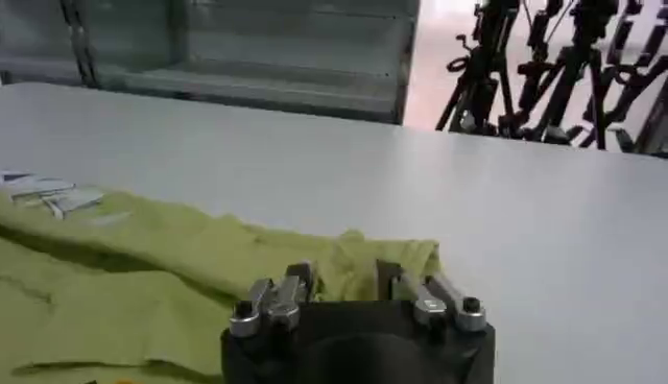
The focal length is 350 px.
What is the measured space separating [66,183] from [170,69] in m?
1.109

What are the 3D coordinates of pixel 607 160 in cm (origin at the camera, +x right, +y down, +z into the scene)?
(40.4, -5.8, 51.2)

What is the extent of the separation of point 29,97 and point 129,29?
2.247 ft

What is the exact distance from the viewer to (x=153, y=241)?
0.876ft

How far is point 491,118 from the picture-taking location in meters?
1.191

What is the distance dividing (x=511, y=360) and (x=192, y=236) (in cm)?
24.2

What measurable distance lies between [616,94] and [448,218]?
1238mm

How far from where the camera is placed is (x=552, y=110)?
105.6 cm

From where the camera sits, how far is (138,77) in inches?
45.37

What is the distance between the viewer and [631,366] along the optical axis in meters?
0.208

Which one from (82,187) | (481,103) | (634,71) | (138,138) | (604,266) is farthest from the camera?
(634,71)

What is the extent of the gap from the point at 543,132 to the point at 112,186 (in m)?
1.157

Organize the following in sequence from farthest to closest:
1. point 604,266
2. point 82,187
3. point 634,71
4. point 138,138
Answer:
point 634,71 > point 138,138 > point 82,187 > point 604,266

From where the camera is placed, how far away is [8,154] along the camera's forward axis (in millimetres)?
405

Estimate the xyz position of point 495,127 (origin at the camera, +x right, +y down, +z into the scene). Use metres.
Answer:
(0.487, -0.219, 1.066)

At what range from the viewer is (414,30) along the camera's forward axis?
48.08 inches

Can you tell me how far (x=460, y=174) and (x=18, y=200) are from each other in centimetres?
46.3

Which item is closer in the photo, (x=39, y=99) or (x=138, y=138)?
(x=138, y=138)

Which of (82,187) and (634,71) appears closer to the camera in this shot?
(82,187)

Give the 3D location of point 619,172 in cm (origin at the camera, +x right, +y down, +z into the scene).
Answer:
(39.0, -3.6, 47.4)

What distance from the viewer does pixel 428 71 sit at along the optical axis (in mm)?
1286

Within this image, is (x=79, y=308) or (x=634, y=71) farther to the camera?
(x=634, y=71)

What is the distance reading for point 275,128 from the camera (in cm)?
54.3
